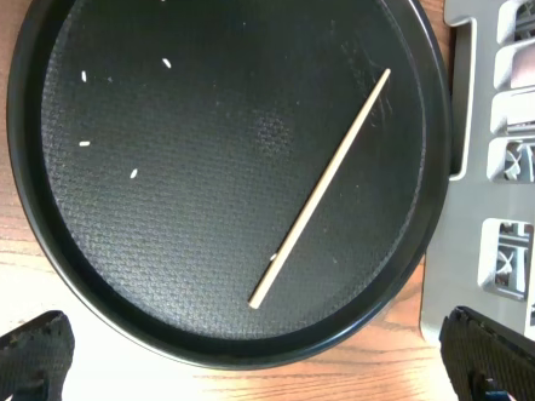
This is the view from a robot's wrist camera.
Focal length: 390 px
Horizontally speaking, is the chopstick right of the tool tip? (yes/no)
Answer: yes
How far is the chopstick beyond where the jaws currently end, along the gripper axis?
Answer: 0.242 meters
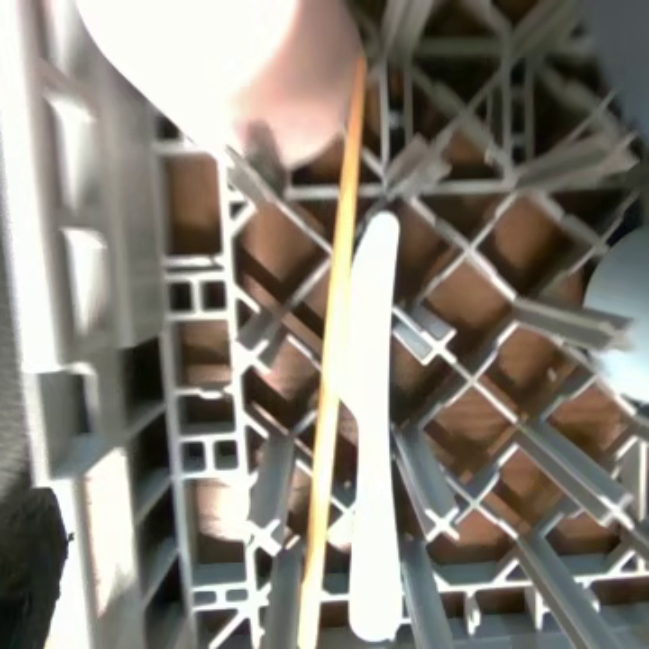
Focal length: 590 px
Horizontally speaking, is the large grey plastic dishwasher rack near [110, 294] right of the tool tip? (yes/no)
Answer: no
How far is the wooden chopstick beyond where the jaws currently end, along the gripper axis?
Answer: 0.141 meters
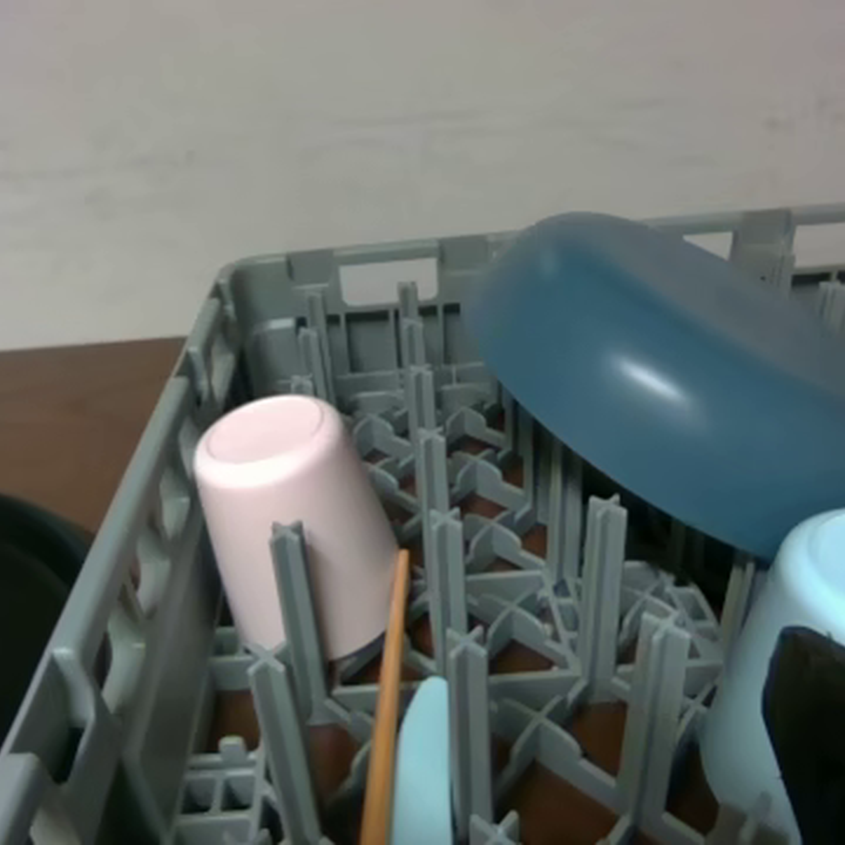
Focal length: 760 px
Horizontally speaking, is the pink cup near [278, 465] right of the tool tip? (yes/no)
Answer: no
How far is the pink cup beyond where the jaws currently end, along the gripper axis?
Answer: 0.159 meters
